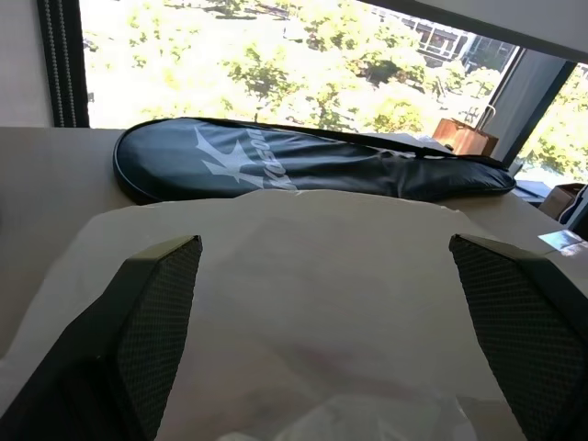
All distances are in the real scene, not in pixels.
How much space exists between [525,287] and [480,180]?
1.916 feet

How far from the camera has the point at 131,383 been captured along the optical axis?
0.204 ft

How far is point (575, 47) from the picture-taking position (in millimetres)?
795

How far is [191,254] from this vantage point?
0.317 feet

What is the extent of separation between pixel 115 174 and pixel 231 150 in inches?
5.63

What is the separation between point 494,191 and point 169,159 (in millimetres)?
517

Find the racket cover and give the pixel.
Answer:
[303,165]

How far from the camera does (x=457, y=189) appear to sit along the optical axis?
55.4 cm

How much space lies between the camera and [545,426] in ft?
0.219

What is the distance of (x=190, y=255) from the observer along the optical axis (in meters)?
0.096

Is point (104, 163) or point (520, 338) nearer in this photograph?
point (520, 338)

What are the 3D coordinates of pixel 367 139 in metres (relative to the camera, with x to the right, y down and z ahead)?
(0.124, -0.140, 0.592)

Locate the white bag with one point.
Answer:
(312, 302)

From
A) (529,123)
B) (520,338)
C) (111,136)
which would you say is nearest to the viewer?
(520,338)

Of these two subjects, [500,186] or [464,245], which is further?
[500,186]

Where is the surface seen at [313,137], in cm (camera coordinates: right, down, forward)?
(3.3, -13.3, 55.5)

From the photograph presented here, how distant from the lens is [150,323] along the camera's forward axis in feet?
0.228

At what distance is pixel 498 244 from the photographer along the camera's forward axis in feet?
0.295
